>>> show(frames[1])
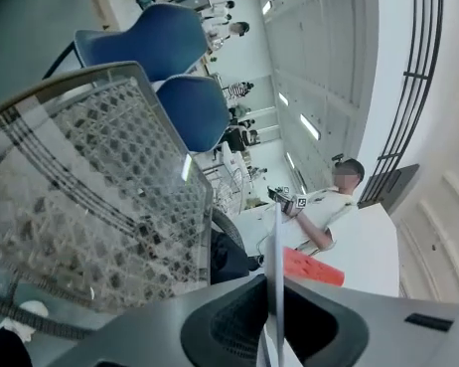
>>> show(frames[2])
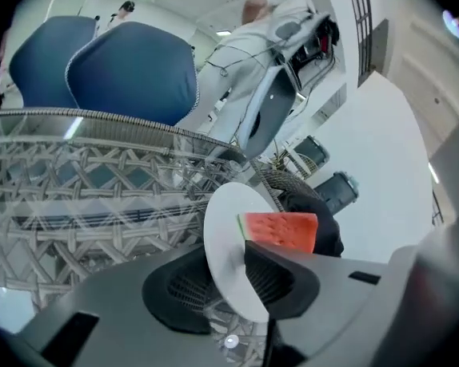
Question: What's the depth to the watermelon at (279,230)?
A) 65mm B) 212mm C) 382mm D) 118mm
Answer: D

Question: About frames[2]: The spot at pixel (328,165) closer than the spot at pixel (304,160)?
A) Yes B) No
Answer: B

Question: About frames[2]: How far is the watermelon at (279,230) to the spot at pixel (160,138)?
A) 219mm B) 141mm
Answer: A

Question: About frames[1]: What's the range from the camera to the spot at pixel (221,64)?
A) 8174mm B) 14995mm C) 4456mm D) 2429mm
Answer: C

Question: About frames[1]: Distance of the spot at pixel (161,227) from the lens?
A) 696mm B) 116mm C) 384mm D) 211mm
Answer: C

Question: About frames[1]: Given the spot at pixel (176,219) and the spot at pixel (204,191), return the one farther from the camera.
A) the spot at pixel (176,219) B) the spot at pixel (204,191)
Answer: B

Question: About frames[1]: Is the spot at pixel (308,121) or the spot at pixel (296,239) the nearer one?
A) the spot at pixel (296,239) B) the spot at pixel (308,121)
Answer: A

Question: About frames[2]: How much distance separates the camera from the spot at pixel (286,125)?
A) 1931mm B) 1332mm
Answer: A

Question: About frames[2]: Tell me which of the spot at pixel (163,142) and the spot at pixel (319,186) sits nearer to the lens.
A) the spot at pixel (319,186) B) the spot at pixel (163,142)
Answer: B

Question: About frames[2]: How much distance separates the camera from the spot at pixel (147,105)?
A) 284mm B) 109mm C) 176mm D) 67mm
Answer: A

